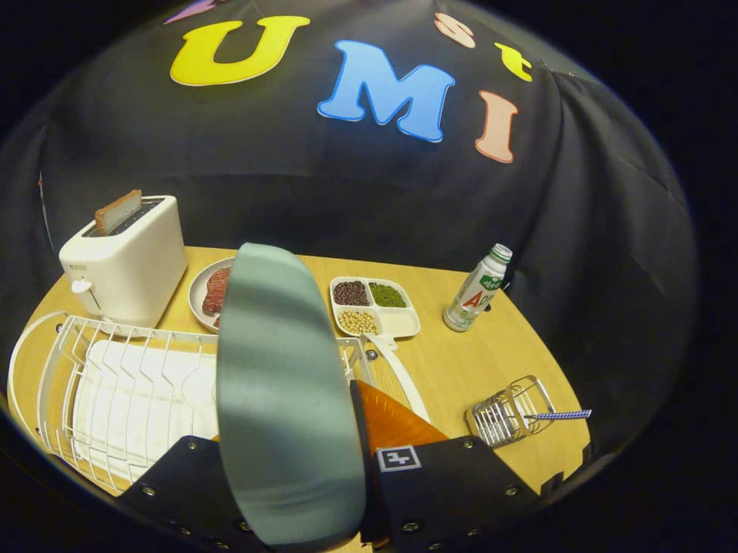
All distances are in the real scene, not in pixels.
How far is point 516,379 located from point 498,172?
0.712m

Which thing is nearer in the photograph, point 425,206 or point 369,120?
point 369,120

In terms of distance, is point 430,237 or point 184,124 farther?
point 430,237

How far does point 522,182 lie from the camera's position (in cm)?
73.4

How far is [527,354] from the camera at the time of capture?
0.445m

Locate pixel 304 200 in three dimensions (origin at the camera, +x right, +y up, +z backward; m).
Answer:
(-0.152, 0.215, -0.572)

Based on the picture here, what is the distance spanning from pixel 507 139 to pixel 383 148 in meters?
0.484

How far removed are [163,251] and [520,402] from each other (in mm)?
638

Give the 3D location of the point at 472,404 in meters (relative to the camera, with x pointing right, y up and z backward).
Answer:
(0.163, -0.214, -0.309)

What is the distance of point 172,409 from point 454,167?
0.864m

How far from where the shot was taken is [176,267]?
1.082 feet

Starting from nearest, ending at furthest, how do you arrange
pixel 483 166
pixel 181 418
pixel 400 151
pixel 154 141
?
pixel 181 418
pixel 154 141
pixel 400 151
pixel 483 166

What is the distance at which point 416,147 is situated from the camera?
58.7 cm

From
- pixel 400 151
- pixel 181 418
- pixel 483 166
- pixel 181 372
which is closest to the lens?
pixel 181 418

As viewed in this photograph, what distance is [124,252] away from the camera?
17.5cm

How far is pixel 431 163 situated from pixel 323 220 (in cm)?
35.9

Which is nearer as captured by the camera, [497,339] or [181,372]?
[181,372]

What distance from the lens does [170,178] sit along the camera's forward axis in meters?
0.399

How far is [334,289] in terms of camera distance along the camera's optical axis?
0.450 meters

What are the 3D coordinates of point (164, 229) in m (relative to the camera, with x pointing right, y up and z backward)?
(-0.289, 0.084, -0.268)

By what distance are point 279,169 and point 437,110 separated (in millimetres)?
475

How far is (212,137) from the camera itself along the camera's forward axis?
391mm

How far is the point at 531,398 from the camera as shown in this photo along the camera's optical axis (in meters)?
0.335
